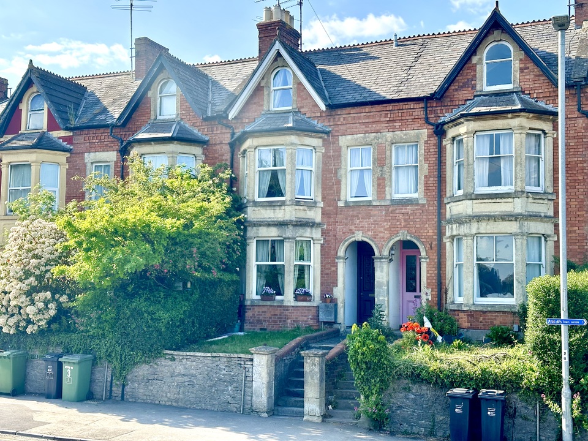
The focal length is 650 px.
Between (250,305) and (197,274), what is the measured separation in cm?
342

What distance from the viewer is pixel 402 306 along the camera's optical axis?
2088 cm

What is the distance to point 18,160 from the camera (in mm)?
23562

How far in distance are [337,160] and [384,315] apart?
17.1ft

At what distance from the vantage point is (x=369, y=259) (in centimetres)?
2148

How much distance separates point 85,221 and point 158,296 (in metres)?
2.77

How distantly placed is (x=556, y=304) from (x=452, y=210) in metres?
6.72

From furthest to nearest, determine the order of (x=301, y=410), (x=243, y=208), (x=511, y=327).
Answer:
(x=243, y=208) > (x=511, y=327) > (x=301, y=410)

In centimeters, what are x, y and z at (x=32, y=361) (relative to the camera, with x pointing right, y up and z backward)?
(-705, -380, -1750)

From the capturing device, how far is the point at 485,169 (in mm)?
18516

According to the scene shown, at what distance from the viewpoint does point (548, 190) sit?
60.1ft

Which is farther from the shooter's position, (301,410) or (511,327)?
(511,327)

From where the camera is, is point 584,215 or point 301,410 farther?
point 584,215

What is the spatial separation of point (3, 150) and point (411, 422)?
1771 centimetres

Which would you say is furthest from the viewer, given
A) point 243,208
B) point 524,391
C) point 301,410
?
point 243,208

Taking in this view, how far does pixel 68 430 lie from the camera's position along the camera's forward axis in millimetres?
13672

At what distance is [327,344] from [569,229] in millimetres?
7509

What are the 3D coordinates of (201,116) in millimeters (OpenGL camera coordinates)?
(-3202, 3603, -22422)

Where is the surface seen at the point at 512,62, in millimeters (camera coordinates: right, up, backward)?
(6397, 4626, -18984)

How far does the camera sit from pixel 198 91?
23516 mm

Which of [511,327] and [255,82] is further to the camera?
[255,82]

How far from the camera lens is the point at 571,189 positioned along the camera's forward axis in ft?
60.0

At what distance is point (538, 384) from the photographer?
12570 millimetres
